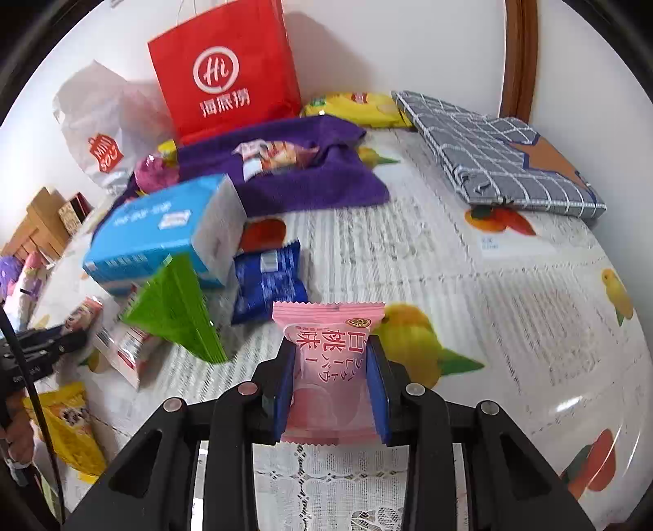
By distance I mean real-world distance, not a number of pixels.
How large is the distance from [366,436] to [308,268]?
124 mm

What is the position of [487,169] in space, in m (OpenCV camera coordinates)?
(0.162, -0.114, 0.209)

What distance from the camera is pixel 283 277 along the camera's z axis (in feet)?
0.53

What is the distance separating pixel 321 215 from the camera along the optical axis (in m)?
0.22

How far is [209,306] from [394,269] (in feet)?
0.46

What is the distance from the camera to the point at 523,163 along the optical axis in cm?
23.6

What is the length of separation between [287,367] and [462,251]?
15.5cm

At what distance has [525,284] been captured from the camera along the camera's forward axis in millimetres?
152

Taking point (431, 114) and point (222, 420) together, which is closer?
point (222, 420)

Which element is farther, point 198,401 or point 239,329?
point 239,329

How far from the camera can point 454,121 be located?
13.18 inches

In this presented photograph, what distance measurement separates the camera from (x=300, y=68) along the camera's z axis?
35.4cm

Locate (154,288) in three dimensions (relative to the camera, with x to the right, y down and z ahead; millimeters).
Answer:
(-102, 6, 118)

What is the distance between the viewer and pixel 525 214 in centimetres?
20.0

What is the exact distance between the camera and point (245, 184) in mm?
208

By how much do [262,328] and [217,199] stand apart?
0.10m

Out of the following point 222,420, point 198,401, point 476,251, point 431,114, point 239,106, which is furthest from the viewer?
point 239,106
